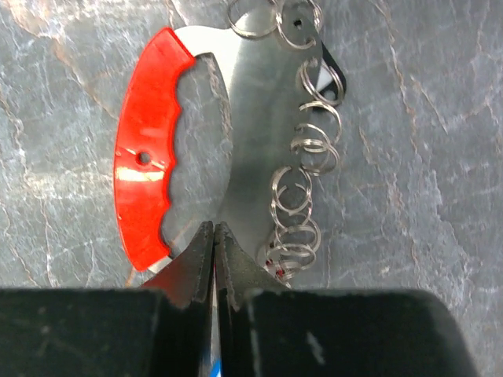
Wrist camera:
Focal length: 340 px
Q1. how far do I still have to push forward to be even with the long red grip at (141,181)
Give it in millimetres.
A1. 27

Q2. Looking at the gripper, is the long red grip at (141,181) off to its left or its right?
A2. left

